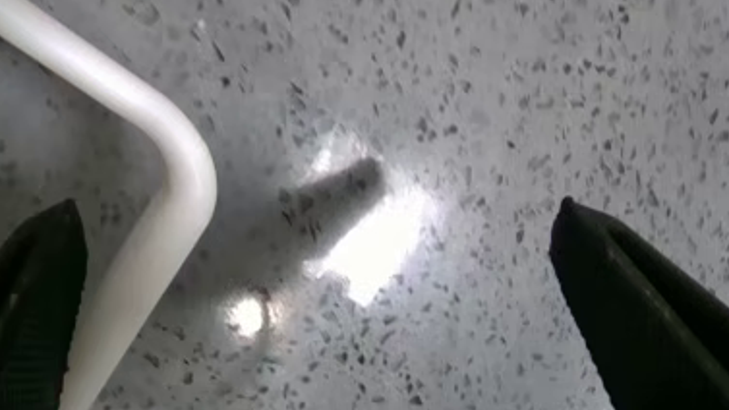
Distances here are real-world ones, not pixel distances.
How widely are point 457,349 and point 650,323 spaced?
0.091 metres

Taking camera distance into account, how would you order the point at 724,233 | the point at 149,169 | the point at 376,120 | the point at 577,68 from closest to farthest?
the point at 149,169 → the point at 376,120 → the point at 577,68 → the point at 724,233

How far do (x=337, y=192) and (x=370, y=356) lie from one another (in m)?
0.047

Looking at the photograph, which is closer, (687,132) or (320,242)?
(320,242)

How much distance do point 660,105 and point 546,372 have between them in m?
0.085

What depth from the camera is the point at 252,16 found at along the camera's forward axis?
0.146m

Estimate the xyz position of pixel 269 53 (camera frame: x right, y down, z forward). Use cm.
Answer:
(-2.3, -3.6, 14.8)

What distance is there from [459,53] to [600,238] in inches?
2.86

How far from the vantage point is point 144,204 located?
0.142 m

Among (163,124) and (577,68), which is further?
(577,68)

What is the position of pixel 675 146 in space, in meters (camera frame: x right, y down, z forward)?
(0.091, -0.017, 0.200)

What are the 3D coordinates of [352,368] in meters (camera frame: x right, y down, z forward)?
(-0.003, 0.045, 0.170)

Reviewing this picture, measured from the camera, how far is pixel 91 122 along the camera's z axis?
0.135 metres

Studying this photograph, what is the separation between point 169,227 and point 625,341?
0.246ft

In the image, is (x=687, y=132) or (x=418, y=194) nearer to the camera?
(x=418, y=194)

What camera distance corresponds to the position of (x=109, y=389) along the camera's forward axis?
0.145 meters

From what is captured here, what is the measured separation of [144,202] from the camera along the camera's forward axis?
0.465ft

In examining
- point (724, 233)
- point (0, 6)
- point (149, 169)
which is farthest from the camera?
point (724, 233)

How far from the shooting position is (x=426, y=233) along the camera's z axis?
0.566 ft

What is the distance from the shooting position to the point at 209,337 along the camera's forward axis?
153 millimetres

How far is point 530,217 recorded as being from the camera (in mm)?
185

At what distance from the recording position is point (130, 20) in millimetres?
135

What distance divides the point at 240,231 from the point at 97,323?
5.5 cm
